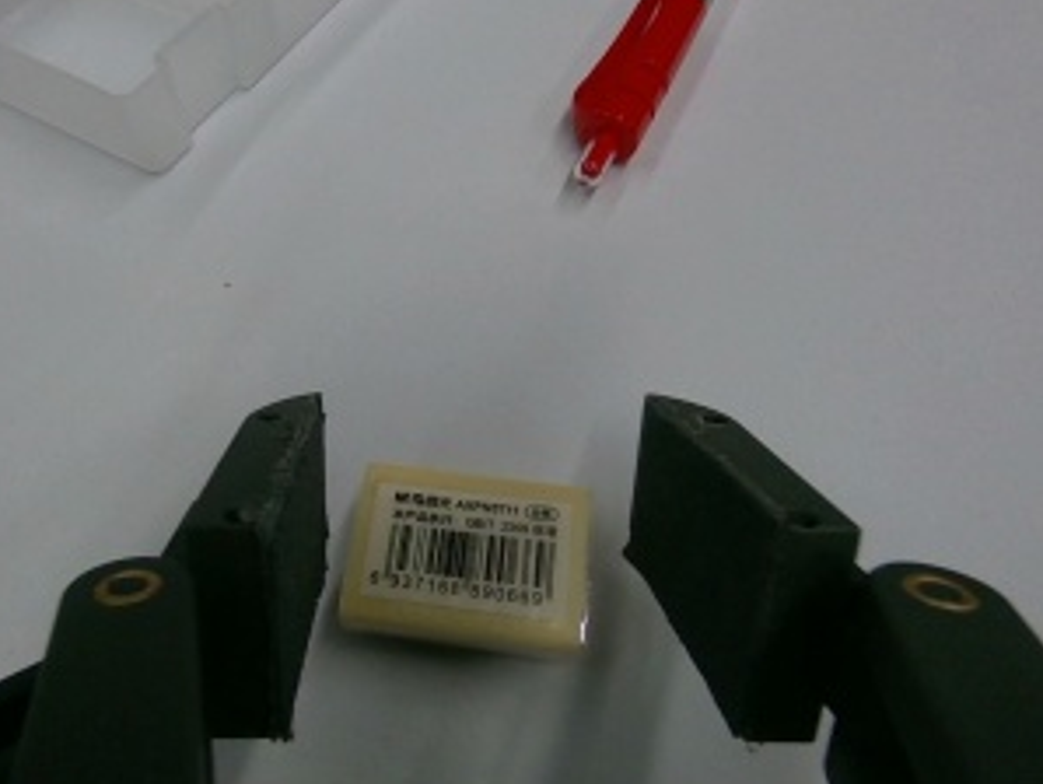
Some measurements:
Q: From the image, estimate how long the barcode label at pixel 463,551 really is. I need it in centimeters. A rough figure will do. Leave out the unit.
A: 3
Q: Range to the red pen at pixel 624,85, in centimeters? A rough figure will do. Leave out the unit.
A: 15
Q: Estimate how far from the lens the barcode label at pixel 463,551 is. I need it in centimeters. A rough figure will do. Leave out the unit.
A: 10
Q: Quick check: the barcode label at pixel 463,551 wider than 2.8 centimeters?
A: No
